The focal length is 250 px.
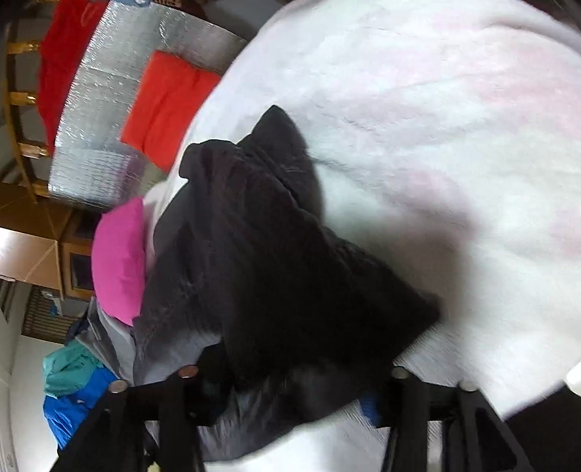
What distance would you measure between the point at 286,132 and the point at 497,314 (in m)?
0.203

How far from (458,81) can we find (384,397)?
17.3 cm

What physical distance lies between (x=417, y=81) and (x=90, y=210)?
133.6cm

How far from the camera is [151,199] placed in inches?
27.15

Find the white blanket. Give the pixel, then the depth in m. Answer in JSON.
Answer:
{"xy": [427, 118], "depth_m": 0.119}

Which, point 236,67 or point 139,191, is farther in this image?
point 139,191

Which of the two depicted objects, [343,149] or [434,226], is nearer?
[434,226]

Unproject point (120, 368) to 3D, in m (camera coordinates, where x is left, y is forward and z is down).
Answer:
(0.652, 0.669, 0.483)

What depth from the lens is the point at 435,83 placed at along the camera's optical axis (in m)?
0.116

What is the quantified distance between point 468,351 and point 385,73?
18.8cm

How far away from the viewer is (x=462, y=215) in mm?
98

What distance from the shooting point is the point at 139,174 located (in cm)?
95.8

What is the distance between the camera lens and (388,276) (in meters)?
0.116

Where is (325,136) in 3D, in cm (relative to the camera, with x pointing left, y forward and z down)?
(-2.7, 18.0, -7.8)

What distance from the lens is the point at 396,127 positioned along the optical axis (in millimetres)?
134

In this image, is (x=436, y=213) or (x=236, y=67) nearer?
(x=436, y=213)

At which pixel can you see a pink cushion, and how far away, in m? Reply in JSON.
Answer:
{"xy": [120, 258], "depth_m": 0.558}

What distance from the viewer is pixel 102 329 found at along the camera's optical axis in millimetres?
739

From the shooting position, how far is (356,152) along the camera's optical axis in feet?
0.503
